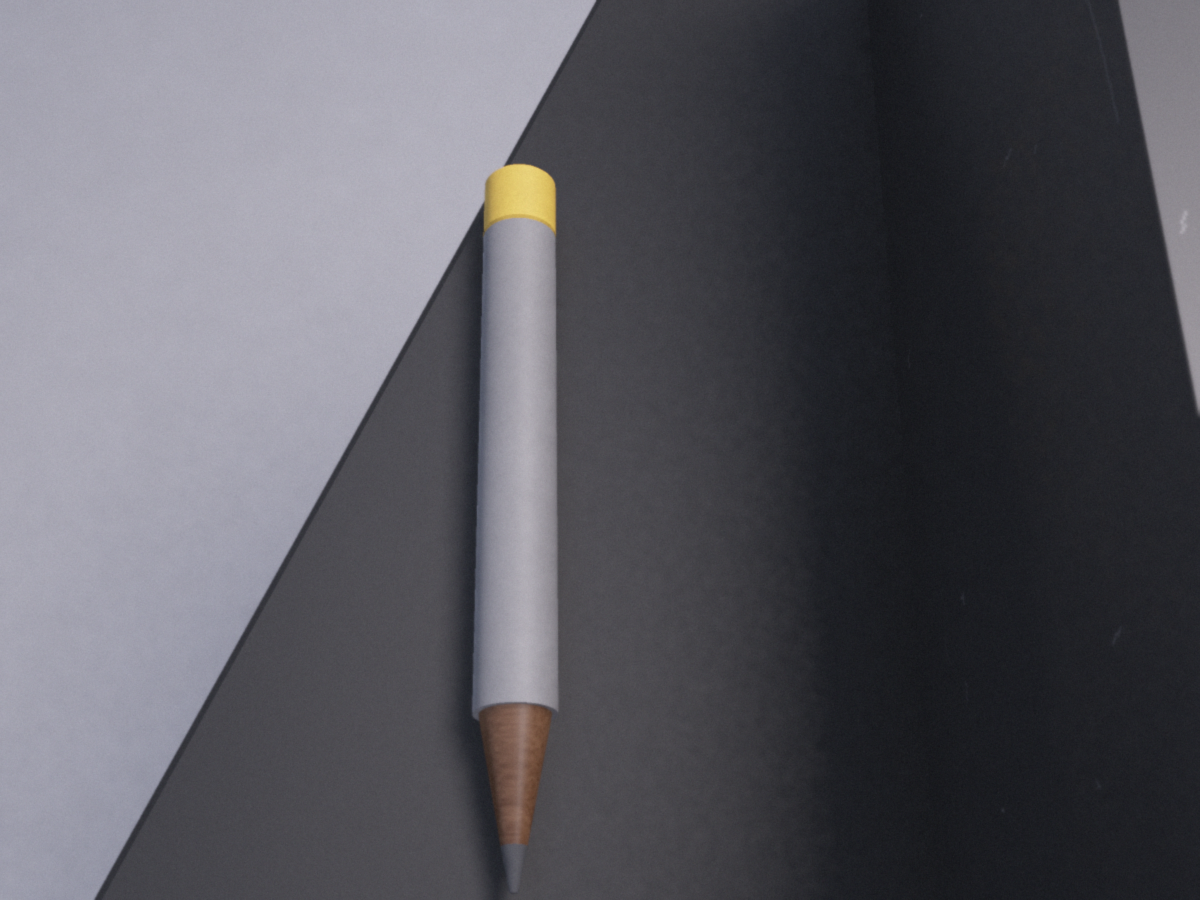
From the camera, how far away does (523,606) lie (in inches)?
9.41

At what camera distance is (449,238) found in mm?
1177

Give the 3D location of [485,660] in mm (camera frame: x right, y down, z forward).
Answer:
(-20, 37, 236)

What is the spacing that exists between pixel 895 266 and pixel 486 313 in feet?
0.284

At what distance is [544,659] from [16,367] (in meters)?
0.994

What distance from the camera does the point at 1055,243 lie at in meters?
0.185

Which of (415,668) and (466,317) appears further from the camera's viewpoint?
(466,317)

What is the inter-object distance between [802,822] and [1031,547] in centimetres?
7.5

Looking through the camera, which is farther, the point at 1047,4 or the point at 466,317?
the point at 466,317

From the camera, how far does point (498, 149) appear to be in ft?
4.013

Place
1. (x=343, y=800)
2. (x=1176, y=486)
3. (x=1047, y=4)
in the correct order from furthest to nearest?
(x=343, y=800) > (x=1047, y=4) > (x=1176, y=486)

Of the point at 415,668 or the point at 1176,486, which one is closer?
the point at 1176,486

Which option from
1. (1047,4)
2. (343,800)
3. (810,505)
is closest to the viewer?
(1047,4)

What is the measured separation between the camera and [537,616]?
23.9cm

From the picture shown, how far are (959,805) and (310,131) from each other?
3.647 feet

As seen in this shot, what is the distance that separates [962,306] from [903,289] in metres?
0.046

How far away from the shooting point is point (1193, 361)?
0.465 feet

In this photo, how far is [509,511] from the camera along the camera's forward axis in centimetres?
24.7

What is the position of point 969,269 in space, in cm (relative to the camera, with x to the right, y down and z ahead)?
(6.2, -3.0, 22.8)

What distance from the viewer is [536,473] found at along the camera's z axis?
0.252 m

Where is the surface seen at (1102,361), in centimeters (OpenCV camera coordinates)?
(6.1, -1.1, 16.6)

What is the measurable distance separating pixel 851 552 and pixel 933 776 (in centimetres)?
4.5

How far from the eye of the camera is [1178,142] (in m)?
0.155
